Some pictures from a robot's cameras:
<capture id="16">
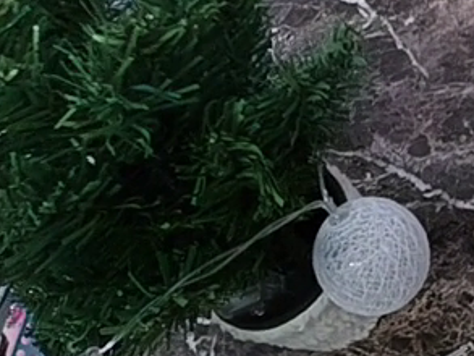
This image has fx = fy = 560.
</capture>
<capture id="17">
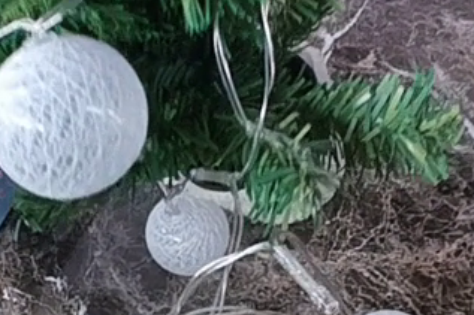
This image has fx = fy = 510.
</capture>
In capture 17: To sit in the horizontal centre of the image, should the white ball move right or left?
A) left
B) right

B)

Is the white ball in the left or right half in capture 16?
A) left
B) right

B)

